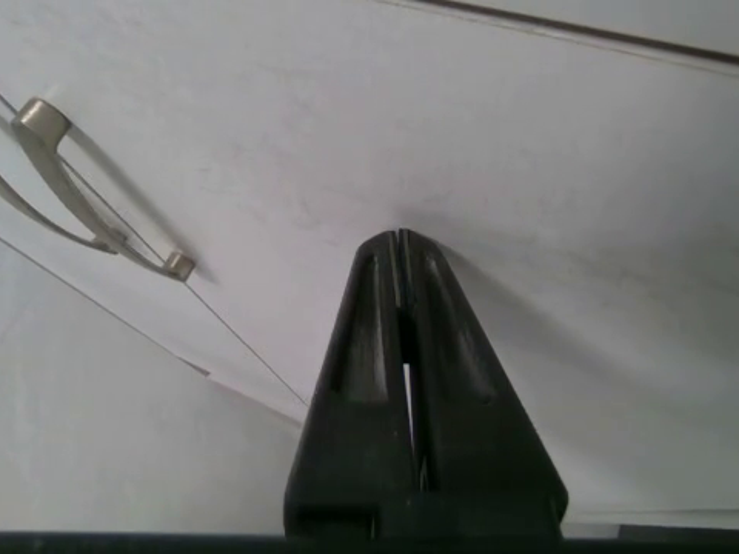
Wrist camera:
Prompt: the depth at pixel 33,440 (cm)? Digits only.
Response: 96.7

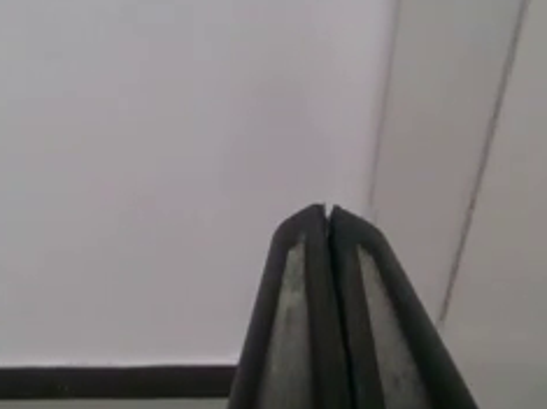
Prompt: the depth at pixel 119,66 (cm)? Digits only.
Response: 84.6

